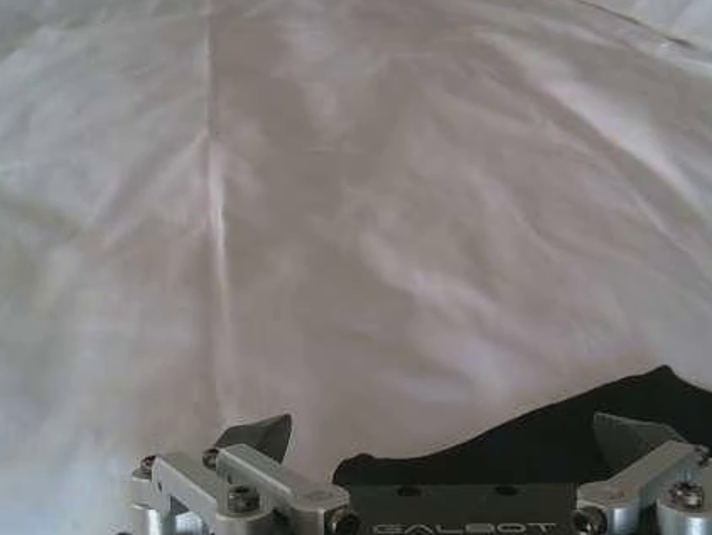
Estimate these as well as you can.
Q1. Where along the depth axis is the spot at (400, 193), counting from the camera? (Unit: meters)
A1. Roughly 0.498 meters

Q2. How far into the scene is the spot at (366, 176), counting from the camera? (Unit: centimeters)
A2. Roughly 51.6 centimeters

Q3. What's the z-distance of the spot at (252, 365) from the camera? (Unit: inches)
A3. Roughly 12.6 inches

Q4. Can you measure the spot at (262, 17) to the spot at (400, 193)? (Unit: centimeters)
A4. Roughly 50.3 centimeters

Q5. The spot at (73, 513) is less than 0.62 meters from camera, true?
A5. Yes

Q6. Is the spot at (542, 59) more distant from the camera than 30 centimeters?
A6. Yes

